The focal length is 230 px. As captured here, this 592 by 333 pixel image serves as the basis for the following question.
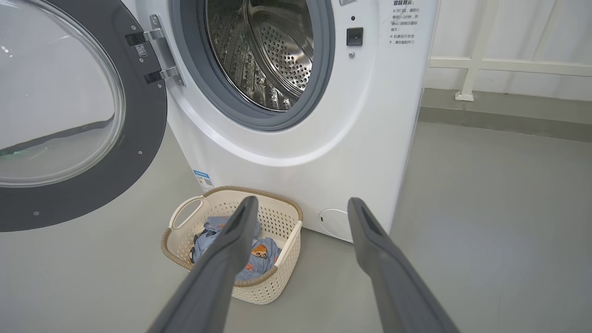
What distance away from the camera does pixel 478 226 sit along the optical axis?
1.870 ft

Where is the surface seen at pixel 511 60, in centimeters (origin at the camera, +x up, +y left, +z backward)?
(41.1, -86.4, -86.7)

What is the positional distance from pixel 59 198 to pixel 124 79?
0.25 metres

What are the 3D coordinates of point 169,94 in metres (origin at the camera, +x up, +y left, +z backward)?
(0.168, 0.297, -0.544)

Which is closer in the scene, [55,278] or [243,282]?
[243,282]

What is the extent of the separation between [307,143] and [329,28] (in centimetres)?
20.4

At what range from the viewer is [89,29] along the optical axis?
36.2 cm

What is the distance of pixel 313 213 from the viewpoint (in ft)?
1.83

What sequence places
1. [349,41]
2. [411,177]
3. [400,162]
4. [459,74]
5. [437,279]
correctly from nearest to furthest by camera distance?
[349,41]
[400,162]
[437,279]
[411,177]
[459,74]

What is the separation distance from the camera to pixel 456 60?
3.068 ft

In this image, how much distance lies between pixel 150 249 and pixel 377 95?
2.318 ft

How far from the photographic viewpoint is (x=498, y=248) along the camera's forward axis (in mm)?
515

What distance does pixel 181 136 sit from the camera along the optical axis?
0.63 metres

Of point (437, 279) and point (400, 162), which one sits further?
point (437, 279)

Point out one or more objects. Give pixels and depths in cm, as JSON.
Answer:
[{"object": "white rail", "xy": [508, 67], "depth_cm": 87.7}]

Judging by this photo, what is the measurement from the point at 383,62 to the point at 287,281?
0.45 m

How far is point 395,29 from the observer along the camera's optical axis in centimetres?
26.7

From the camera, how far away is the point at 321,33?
1.065ft
